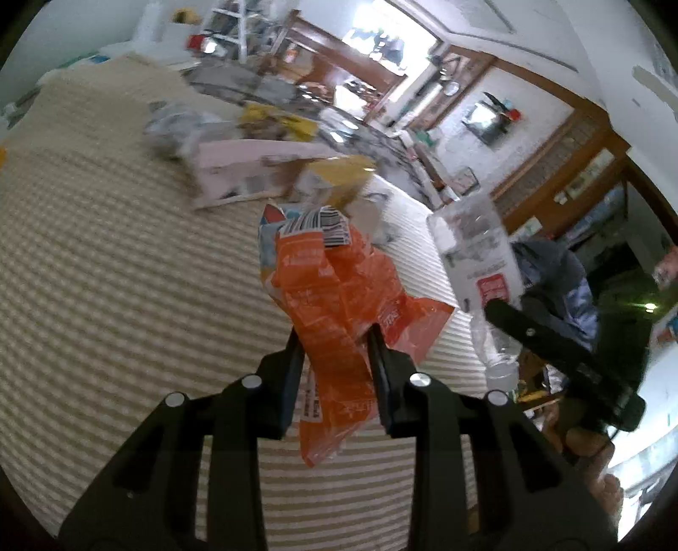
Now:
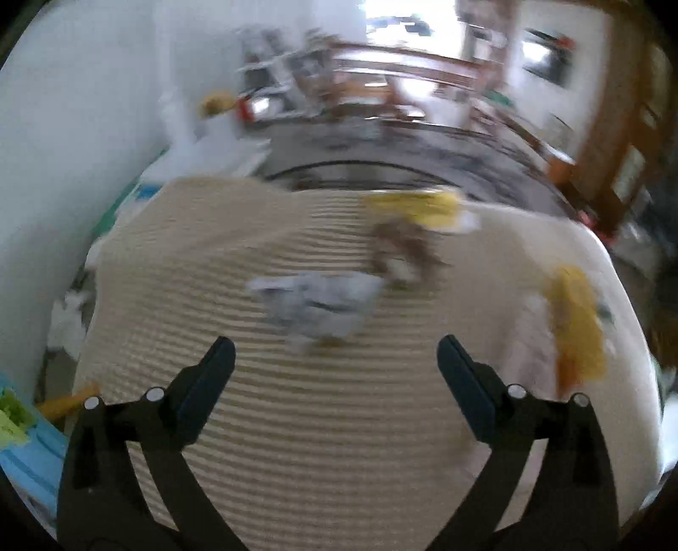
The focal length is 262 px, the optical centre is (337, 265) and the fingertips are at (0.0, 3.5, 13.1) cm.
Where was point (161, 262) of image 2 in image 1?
[90, 87]
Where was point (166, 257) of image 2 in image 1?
[94, 86]
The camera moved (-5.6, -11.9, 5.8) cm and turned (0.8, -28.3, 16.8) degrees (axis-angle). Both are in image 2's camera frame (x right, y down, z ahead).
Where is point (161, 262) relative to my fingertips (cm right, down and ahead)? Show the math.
Same point in image 1: (90, 87)
Lens distortion: too large to triangulate
Estimated depth ≈ 22.0 cm
Right of the camera ≈ -17.7 cm
Down from the camera ≈ -0.4 cm
Offset = (right, down, depth) - fingertips = (-17.7, -0.4, 22.0) - (0.0, 3.5, 13.1) = (-17.7, -3.9, 8.9) cm
Between the fingers? no
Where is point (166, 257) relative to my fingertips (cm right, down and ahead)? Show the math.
Same point in image 1: (94, 86)
Lens distortion: too large to triangulate
Estimated depth ≈ 22.1 cm
Right of the camera ≈ -17.1 cm
Down from the camera ≈ -0.9 cm
Offset = (right, down, depth) - fingertips = (-17.1, -0.9, 22.1) - (0.0, 3.5, 13.1) = (-17.1, -4.4, 9.0) cm
Between the fingers? no
